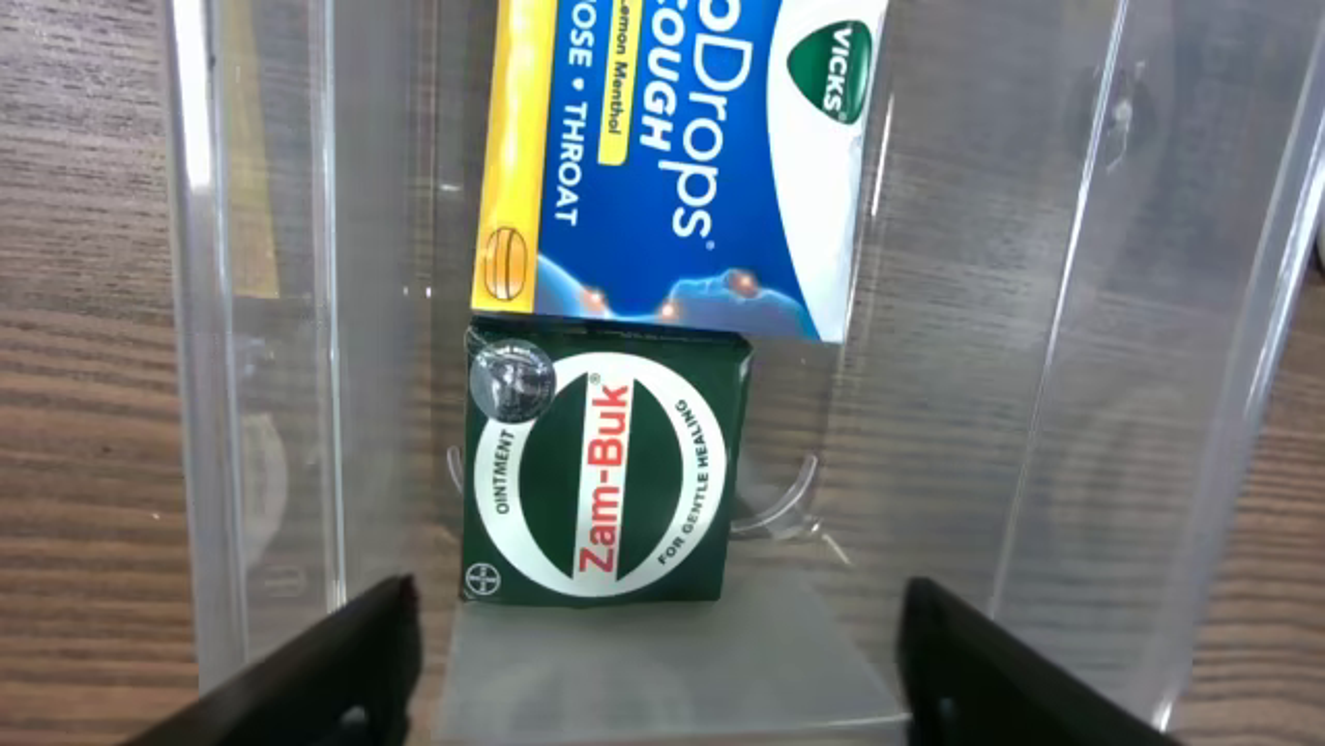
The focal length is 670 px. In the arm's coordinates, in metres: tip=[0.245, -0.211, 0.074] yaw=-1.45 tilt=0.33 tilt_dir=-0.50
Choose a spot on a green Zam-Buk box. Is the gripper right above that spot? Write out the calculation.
Green Zam-Buk box: pixel (605, 415)
Going straight down, the gripper lands at: (611, 484)
Gap right in the image ≈ -0.001 m
Gap up in the image ≈ 0.015 m
Image right, in the arm's axes = (cos(yaw), sin(yaw)) = (cos(-1.45), sin(-1.45)) = (0.121, -0.993)
Image up, in the arm's axes = (-sin(yaw), cos(yaw)) = (0.993, 0.121)
Move = gap right · image right + gap up · image up = -0.001 · (0.121, -0.993) + 0.015 · (0.993, 0.121) = (0.015, 0.003) m
Target = tip + move = (0.245, -0.211) + (0.015, 0.003) = (0.260, -0.208) m
Distance to move = √(0.015² + 0.003²) = 0.015 m
Lined up (within 0.02 m)? 0.015 < 0.02, so yes
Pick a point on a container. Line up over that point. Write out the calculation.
Container: pixel (996, 448)
Going straight down, the gripper lands at: (611, 484)
Gap right in the image ≈ 0.121 m
Gap up in the image ≈ -0.009 m (measured parallel to the ground, though from here the point appears above the landing spot)
Image right, in the arm's axes = (cos(yaw), sin(yaw)) = (cos(-1.45), sin(-1.45)) = (0.121, -0.993)
Image up, in the arm's axes = (-sin(yaw), cos(yaw)) = (0.993, 0.121)
Move = gap right · image right + gap up · image up = 0.121 · (0.121, -0.993) + (-0.009) · (0.993, 0.121) = (0.006, -0.121) m
Target = tip + move = (0.245, -0.211) + (0.006, -0.121) = (0.251, -0.332) m
Distance to move = √(0.006² + (-0.121)²) = 0.121 m
Lined up already (within 0.02 m)? 0.121 ≥ 0.02, so no
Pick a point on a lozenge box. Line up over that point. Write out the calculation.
Lozenge box: pixel (684, 104)
Going straight down, the gripper lands at: (611, 484)
Gap right in the image ≈ 0.013 m
Gap up in the image ≈ 0.077 m
Image right, in the arm's axes = (cos(yaw), sin(yaw)) = (cos(-1.45), sin(-1.45)) = (0.121, -0.993)
Image up, in the arm's axes = (-sin(yaw), cos(yaw)) = (0.993, 0.121)
Move = gap right · image right + gap up · image up = 0.013 · (0.121, -0.993) + 0.077 · (0.993, 0.121) = (0.078, -0.004) m
Target = tip + move = (0.245, -0.211) + (0.078, -0.004) = (0.323, -0.215) m
Distance to move = √(0.078² + (-0.004)²) = 0.078 m
Lined up already (within 0.02 m)? 0.078 ≥ 0.02, so no
